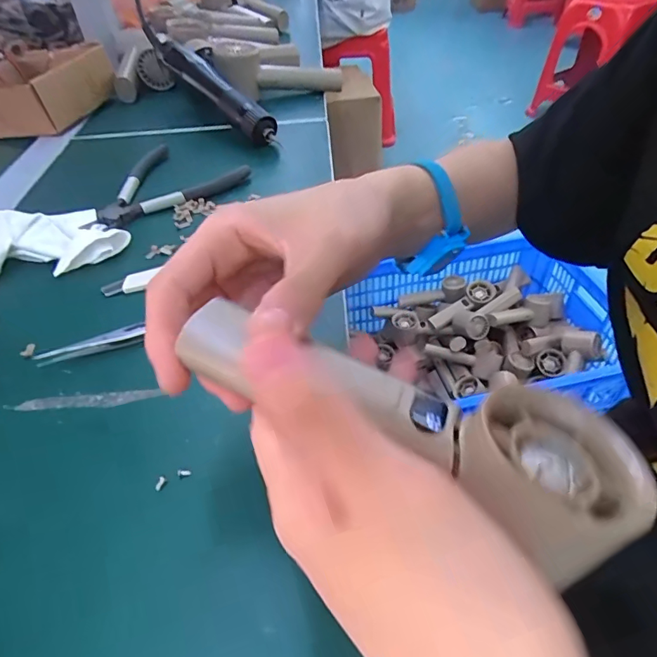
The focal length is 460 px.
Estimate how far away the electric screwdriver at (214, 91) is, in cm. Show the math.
Edge pixels: (156, 35), (276, 140)
Real span across the view: about 18.1 cm
Span in pixels = sqrt((276 - 156)^2 + (140 - 35)^2) = 159 px
Distance = focal length * real span / span in pixels = 460 * 18.1 / 159 = 52.4 cm
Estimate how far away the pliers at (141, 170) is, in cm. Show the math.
Edge pixels: (94, 221), (250, 169)
Real span across the view: about 15.4 cm
Span in pixels = sqrt((250 - 94)^2 + (221 - 169)^2) = 164 px
Distance = focal length * real span / span in pixels = 460 * 15.4 / 164 = 43.2 cm
